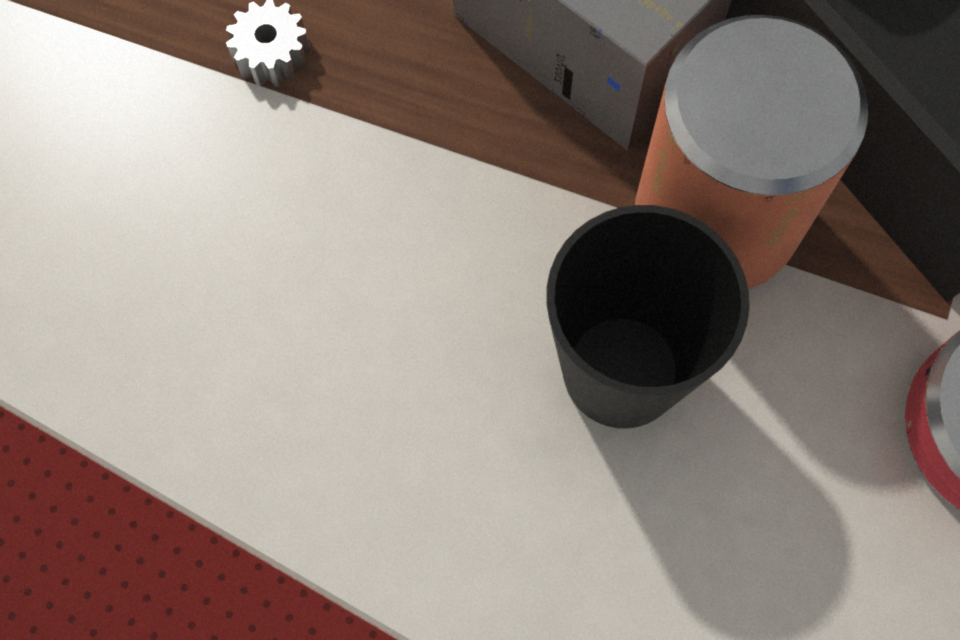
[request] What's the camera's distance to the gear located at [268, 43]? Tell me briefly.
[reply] Close to 552 mm.
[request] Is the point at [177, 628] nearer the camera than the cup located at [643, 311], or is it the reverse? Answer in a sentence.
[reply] The cup located at [643, 311] is closer.
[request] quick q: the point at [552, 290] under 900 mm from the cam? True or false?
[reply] true
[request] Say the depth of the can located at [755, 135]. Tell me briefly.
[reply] Estimated at 429 mm.
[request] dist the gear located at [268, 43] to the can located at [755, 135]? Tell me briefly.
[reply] About 239 mm.
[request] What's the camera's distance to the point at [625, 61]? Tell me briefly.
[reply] Depth: 489 mm.
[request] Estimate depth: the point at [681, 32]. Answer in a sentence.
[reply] The camera is 487 mm from the point at [681, 32].
